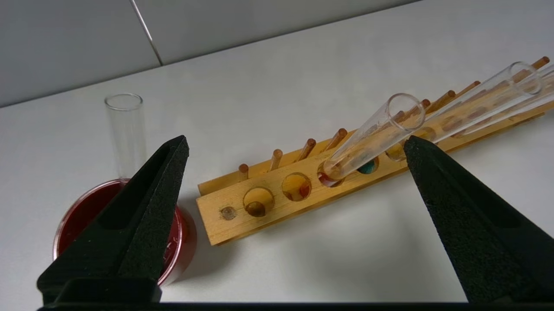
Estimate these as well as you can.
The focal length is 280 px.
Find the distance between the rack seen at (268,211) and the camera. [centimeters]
20.0
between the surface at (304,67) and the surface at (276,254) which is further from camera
surface at (304,67)
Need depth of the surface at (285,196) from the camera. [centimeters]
20.2
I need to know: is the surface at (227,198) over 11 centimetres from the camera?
Yes.
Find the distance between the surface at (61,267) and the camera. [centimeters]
6.4
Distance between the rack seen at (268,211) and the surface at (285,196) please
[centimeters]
1.6
